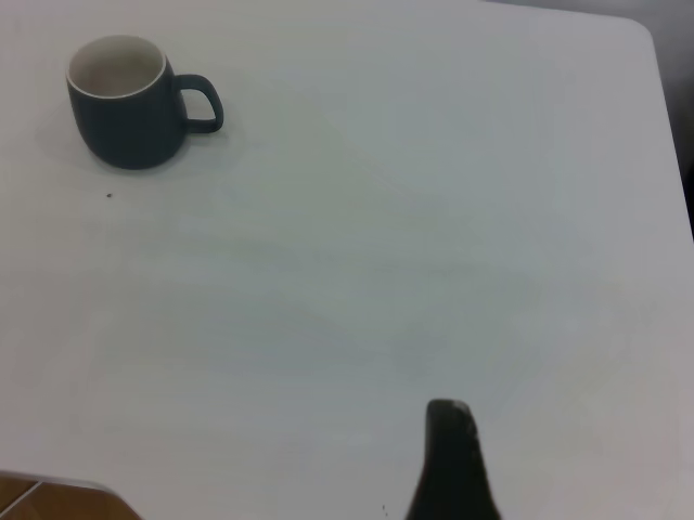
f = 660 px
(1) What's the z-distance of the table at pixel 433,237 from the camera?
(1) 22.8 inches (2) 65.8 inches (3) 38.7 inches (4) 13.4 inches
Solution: (1)
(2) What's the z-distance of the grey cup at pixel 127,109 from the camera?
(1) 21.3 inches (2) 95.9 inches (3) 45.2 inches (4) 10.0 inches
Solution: (1)
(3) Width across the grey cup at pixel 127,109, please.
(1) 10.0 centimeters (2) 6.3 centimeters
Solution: (1)
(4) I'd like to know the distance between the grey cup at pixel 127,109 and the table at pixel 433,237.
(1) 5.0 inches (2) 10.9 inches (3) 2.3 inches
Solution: (2)
